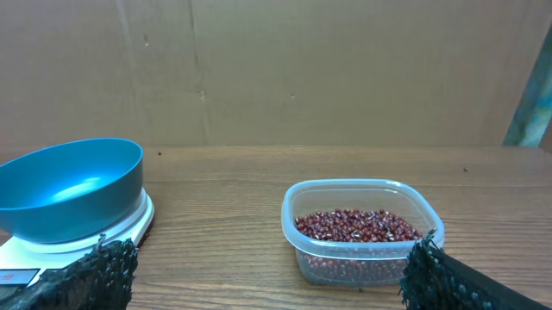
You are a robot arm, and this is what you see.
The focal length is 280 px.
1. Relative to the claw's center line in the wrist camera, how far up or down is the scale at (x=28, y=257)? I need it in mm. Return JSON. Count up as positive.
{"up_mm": -163}
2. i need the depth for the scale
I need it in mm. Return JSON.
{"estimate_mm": 309}
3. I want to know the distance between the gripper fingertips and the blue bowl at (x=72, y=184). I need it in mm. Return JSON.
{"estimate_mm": 414}
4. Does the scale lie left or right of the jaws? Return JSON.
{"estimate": "left"}
